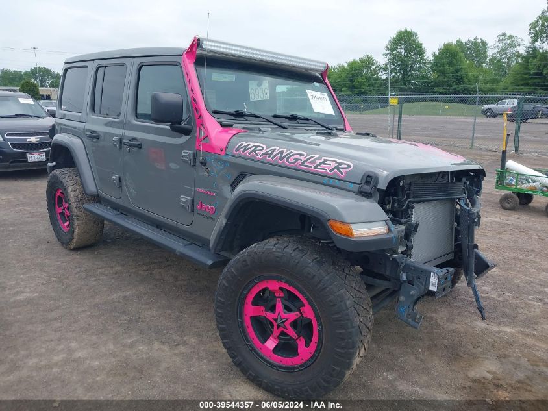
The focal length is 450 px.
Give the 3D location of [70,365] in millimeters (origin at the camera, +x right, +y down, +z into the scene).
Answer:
(-1343, 1058, 3001)

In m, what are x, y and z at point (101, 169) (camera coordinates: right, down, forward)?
(-1.71, -0.35, 4.51)

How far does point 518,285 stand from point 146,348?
351 centimetres

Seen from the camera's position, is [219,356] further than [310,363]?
Yes

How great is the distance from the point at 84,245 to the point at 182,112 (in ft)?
8.35

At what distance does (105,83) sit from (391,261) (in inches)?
132

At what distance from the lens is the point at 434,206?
307cm

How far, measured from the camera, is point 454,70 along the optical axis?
58393 mm

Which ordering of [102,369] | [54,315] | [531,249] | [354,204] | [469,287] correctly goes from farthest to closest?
[531,249] > [469,287] > [54,315] > [102,369] > [354,204]

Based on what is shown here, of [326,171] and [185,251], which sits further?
[185,251]

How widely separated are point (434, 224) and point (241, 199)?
1.33m

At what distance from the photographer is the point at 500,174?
23.9 feet

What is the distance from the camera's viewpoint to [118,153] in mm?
4183

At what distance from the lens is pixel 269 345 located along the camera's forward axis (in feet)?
9.16

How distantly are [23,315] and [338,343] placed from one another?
2664mm

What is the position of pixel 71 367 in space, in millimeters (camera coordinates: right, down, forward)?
(-1332, 1061, 2985)

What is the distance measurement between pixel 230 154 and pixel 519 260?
374cm

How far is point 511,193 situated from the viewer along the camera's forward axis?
7.48 metres

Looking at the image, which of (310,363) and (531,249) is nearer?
(310,363)

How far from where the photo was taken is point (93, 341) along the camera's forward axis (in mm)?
3304

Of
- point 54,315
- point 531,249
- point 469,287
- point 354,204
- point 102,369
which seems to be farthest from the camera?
point 531,249

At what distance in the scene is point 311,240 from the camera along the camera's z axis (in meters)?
2.78

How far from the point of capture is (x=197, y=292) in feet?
13.7
